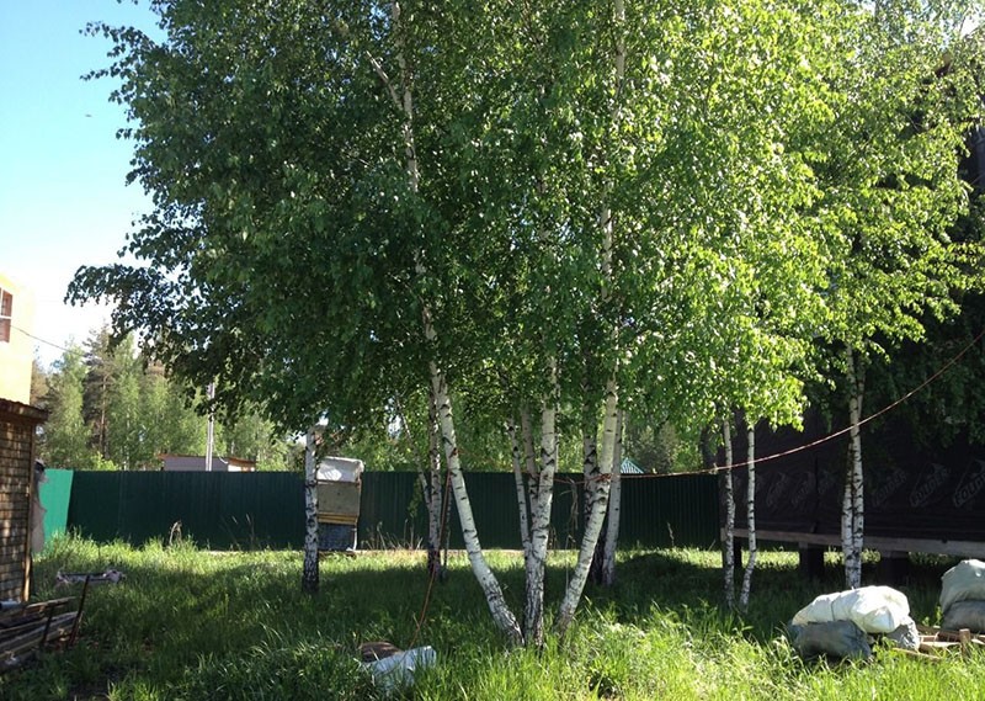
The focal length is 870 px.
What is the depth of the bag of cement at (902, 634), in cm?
742.2
